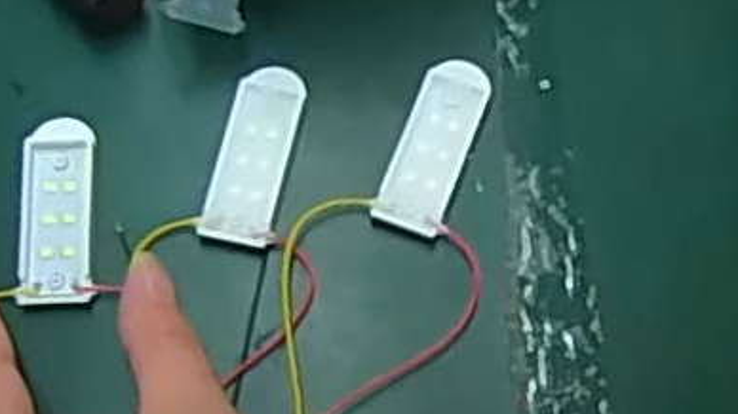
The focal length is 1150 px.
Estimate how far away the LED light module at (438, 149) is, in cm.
34.2
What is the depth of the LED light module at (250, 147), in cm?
34.1
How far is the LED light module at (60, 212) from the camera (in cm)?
33.3
